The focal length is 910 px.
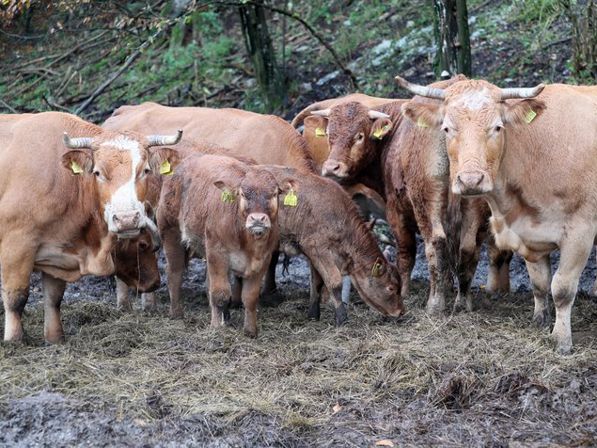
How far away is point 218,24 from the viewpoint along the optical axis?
1905cm

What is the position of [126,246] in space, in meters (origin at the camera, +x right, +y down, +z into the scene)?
(-1.71, 0.22, 9.05)

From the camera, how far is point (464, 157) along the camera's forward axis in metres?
7.38

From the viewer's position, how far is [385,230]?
1318 centimetres

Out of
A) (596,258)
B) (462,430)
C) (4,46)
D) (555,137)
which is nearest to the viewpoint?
(462,430)

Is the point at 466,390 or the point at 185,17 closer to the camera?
the point at 466,390

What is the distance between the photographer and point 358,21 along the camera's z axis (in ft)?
58.7

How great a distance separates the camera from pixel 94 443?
6.05 m

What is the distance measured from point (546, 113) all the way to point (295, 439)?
3.78m

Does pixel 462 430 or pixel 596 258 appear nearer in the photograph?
pixel 462 430

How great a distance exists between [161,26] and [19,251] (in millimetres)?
4957

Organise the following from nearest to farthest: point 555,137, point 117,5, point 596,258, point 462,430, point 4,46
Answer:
point 462,430, point 555,137, point 596,258, point 117,5, point 4,46

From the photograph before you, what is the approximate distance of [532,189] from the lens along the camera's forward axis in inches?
307

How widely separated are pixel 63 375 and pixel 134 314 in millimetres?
2355

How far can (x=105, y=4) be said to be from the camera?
17232 mm

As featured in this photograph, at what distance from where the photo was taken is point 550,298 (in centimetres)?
1014

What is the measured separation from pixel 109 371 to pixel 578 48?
30.6 ft

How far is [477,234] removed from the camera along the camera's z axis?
969cm

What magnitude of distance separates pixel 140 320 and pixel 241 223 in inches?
63.1

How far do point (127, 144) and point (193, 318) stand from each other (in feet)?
7.14

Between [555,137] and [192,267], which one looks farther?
[192,267]

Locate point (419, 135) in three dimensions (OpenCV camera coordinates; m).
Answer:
(1.24, -0.91, 9.29)

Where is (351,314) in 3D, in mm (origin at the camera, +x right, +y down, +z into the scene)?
(555, 956, 9584)
